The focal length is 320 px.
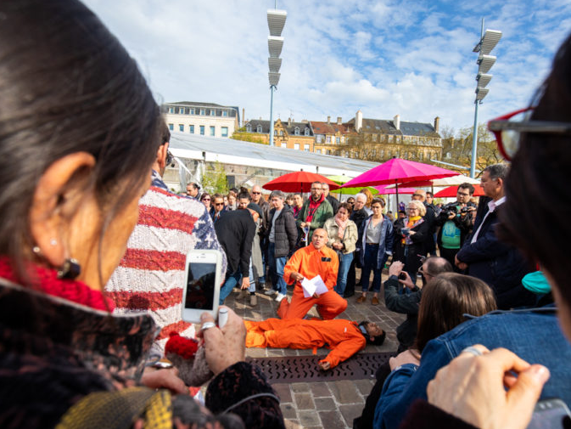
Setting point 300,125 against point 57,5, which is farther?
point 300,125

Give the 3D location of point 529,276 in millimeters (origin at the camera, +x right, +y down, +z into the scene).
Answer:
(1596, 405, 2142)

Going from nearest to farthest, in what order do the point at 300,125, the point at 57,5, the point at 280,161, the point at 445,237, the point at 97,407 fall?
1. the point at 97,407
2. the point at 57,5
3. the point at 445,237
4. the point at 280,161
5. the point at 300,125

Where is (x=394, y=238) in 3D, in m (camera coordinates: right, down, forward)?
(2.22, 0.49, 6.68)

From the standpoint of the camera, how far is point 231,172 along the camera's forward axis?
24.5 m

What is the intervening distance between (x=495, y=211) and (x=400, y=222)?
2814 mm

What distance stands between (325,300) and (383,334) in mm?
962

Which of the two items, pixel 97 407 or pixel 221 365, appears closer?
pixel 97 407

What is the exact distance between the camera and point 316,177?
8.37 meters

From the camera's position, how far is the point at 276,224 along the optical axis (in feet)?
21.6

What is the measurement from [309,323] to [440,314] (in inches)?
119

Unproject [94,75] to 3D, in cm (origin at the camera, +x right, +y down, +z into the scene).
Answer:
(-35, -26, 59)

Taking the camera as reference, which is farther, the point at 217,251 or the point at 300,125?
the point at 300,125

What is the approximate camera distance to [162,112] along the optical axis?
96 cm

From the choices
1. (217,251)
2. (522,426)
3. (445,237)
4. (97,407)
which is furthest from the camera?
(445,237)

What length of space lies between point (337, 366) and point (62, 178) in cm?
396

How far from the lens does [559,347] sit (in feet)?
3.11

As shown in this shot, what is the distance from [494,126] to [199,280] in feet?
4.04

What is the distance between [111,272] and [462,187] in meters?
6.82

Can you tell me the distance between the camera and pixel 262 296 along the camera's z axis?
6716mm

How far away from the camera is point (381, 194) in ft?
50.0

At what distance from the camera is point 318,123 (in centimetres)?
7346

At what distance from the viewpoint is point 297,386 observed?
136 inches
